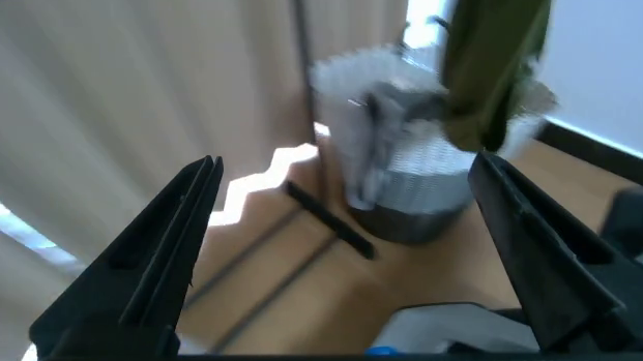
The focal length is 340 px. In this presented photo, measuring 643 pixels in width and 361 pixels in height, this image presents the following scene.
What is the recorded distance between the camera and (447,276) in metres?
0.920

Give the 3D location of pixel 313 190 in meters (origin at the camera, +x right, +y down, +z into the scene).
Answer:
(-0.027, 0.034, 1.110)

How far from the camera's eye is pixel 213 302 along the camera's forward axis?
2.987 feet

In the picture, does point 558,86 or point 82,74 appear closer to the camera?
point 82,74

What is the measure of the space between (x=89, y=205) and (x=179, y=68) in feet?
1.214

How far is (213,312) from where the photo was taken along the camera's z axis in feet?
2.936

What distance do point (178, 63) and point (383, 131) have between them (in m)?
0.477

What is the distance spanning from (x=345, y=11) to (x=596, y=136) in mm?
879

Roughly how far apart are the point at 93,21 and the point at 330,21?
2.063 feet

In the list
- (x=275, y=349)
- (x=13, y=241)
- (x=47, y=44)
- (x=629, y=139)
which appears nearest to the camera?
(x=47, y=44)

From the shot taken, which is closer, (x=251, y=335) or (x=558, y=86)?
(x=251, y=335)

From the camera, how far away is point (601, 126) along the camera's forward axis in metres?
1.046

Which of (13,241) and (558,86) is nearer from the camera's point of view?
(13,241)

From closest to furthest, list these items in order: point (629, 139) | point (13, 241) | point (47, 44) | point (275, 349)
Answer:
point (47, 44) → point (13, 241) → point (275, 349) → point (629, 139)

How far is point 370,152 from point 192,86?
46.0 cm

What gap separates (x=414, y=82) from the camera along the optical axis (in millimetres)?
910

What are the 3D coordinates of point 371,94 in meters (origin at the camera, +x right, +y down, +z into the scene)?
(0.086, -0.149, 0.593)

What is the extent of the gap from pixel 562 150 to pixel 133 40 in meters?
1.239

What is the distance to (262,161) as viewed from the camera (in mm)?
1101

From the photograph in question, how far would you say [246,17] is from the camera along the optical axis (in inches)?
31.10

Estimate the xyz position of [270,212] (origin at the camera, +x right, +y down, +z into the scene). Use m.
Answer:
(-0.160, 0.102, 1.077)

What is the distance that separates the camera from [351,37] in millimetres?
1114

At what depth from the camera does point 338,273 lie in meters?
0.949
